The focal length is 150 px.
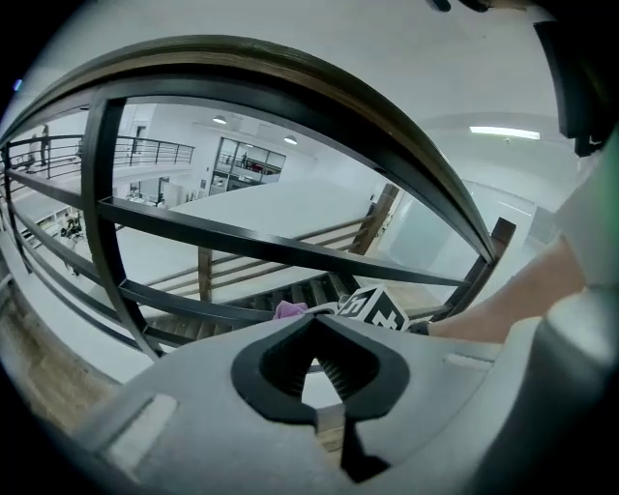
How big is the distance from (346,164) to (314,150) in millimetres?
3796

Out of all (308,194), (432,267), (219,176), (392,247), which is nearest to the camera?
(308,194)

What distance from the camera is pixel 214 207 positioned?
4.852ft

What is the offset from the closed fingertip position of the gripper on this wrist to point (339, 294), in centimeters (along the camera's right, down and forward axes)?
(33.5, 54.7, 156.4)

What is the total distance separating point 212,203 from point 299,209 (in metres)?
1.02

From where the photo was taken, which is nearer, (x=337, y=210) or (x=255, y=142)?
(x=337, y=210)

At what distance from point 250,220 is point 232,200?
314 mm

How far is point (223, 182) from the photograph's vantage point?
22.029 ft

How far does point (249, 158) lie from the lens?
6.48 m

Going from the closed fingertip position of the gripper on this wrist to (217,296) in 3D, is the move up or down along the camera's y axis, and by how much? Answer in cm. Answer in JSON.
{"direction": "down", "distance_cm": 74.5}

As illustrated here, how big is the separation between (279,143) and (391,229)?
622.4 cm

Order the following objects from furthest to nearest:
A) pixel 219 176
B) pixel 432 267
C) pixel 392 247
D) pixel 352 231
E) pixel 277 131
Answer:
pixel 219 176 > pixel 277 131 > pixel 392 247 > pixel 432 267 > pixel 352 231

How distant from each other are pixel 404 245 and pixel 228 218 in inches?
147.13

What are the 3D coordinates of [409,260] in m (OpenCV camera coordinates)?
(2.321, 0.387, 3.059)

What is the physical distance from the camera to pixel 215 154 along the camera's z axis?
18.965 feet

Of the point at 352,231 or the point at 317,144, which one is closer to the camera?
the point at 352,231

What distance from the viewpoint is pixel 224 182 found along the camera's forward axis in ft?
22.06

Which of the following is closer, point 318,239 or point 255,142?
point 318,239

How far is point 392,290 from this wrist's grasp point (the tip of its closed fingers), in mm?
2231

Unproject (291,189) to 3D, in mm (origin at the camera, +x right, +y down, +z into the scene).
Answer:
(-221, -625, 1580)

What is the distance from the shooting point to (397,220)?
332.5cm

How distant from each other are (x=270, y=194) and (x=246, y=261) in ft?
2.99

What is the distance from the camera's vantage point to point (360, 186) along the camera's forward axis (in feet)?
8.99

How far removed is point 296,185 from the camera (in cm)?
157.1

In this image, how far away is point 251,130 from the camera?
4504mm

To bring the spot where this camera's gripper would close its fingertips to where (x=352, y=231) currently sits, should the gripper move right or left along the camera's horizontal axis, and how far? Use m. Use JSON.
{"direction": "right", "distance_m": 0.557}

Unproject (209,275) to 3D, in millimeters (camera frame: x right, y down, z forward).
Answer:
(-1395, 424, 1745)
